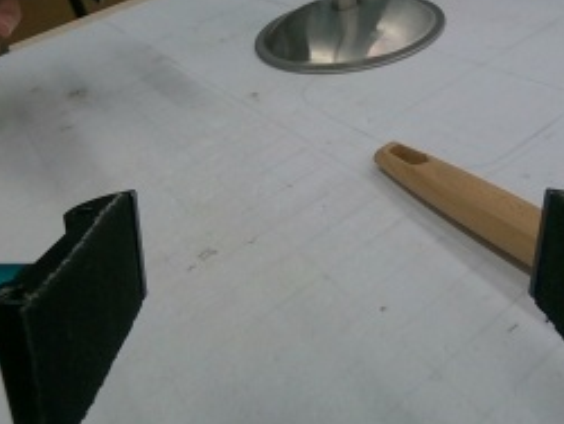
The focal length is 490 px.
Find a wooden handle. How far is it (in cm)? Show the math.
Pixel: (499, 217)
Edges: (450, 216), (475, 176)
Apparent size = sqrt((475 - 450)**2 + (216 - 176)**2) = 47 px
True size ~ 1.9 cm
Depth = focal length * true size / apparent size = 490 * 1.9 / 47 = 19.8 cm
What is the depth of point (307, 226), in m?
0.225
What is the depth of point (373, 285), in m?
0.193
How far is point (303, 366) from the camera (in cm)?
17.2
